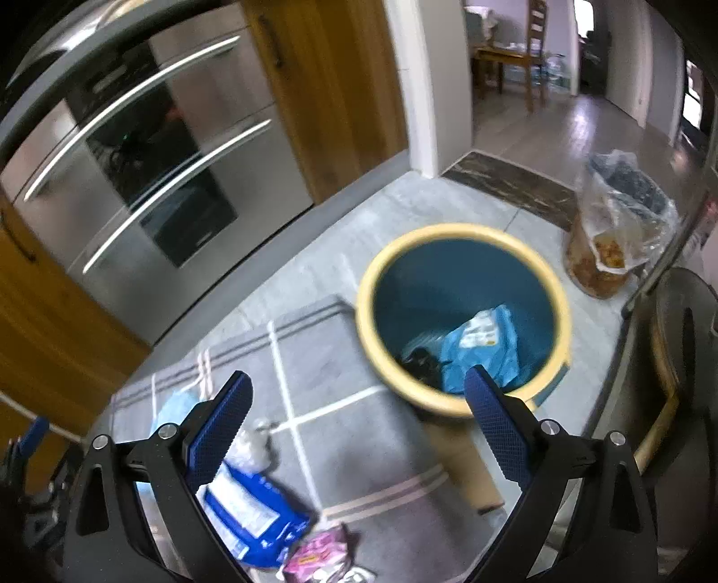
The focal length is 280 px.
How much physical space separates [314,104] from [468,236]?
0.50 metres

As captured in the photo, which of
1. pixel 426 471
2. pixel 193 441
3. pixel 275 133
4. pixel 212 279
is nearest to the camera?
pixel 193 441

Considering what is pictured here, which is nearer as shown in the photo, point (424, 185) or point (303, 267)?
point (303, 267)

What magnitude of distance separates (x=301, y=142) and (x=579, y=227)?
68.5 centimetres

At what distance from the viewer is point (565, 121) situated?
1148 mm

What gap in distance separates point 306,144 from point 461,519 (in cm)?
77.2

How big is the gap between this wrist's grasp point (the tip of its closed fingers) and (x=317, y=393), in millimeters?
196

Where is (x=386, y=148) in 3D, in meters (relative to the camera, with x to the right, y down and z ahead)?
(0.088, -0.481, 0.802)

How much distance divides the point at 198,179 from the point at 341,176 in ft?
1.35

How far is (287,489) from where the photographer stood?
0.24m

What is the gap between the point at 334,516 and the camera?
0.22 m

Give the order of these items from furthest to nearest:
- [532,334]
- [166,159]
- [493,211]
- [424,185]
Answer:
[424,185] > [493,211] > [166,159] > [532,334]

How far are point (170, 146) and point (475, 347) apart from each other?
67.6 cm

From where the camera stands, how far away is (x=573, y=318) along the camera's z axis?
0.50 meters

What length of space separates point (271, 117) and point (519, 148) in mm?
1056

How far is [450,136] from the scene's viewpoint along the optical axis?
823mm

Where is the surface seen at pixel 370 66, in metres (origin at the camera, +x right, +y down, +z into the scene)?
(0.033, -0.647, 0.575)

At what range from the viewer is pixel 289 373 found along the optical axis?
325 mm

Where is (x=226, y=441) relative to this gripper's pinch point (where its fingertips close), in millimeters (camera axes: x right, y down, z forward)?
(-47, 14, -50)

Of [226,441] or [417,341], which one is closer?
[226,441]

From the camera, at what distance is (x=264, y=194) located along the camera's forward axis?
606 mm

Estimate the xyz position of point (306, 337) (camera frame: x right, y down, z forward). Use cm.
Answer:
(-6.7, 5.2, 34.9)

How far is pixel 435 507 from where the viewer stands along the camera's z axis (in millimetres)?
207

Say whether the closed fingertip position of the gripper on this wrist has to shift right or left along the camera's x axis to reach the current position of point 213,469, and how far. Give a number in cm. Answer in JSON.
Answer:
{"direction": "left", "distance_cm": 4.8}

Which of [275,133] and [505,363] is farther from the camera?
[275,133]

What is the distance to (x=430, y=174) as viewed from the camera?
35.24 inches

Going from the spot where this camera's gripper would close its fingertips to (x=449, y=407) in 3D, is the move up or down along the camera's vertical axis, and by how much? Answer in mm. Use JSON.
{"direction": "down", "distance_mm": 64}
